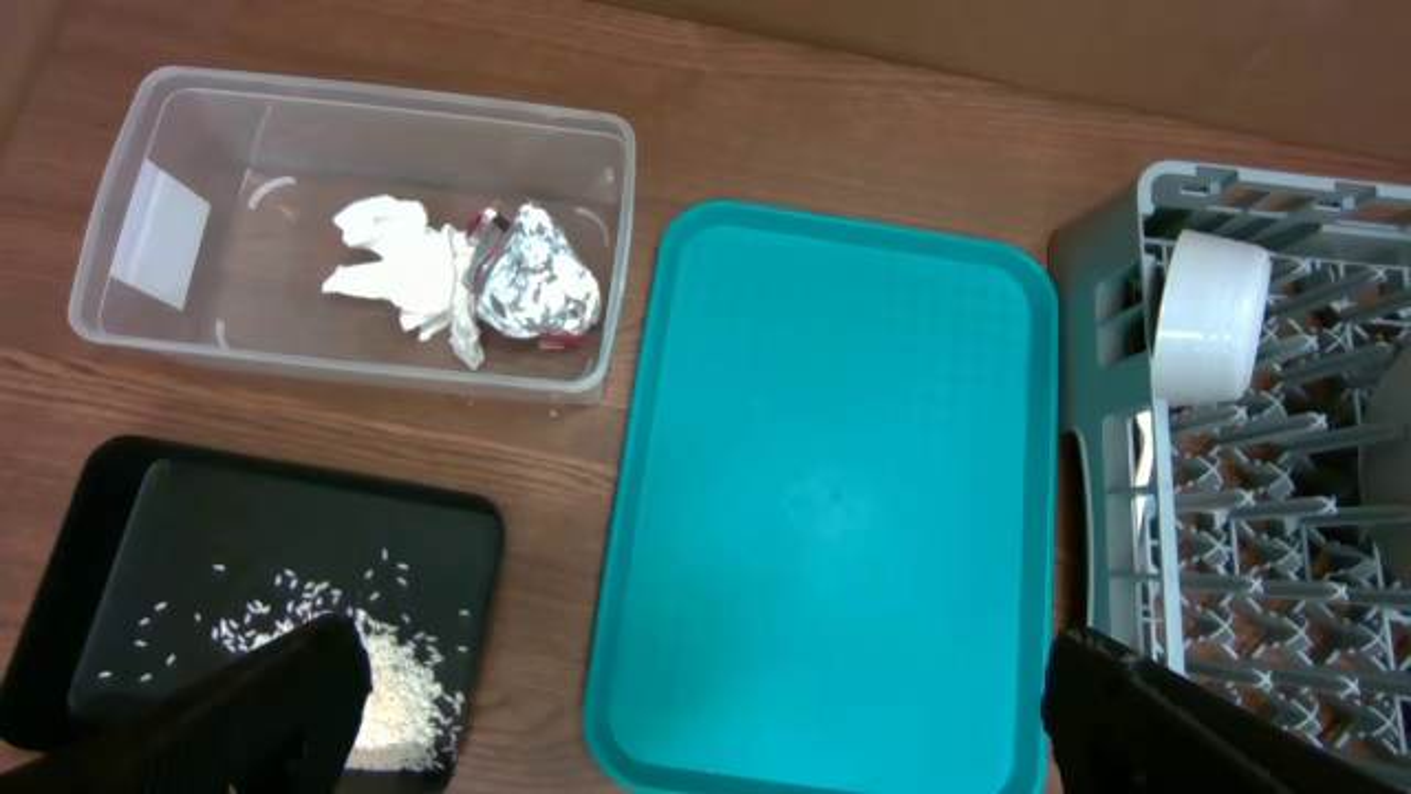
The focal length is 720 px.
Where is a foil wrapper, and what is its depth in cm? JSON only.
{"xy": [536, 296], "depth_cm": 48.8}
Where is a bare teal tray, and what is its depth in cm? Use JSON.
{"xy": [821, 642], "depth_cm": 48.6}
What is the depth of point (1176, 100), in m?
0.581
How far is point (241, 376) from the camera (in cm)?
50.5
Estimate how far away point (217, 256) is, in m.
0.516
